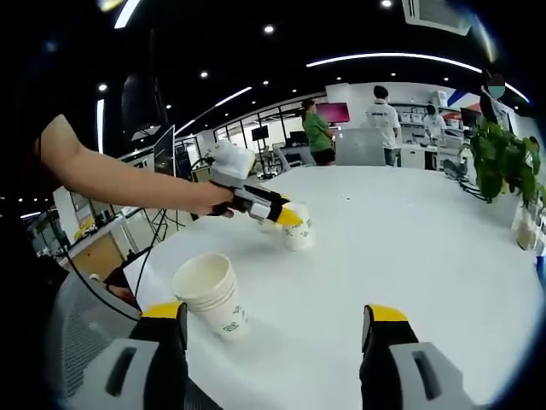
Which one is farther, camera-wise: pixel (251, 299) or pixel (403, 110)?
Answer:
pixel (403, 110)
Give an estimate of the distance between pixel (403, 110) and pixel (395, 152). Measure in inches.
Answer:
109
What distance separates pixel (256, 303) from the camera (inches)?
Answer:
10
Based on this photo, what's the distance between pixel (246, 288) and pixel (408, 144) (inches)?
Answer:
130
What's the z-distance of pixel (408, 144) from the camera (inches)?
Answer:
87
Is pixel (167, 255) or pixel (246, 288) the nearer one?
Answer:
pixel (246, 288)
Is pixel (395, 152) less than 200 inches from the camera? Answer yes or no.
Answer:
Yes
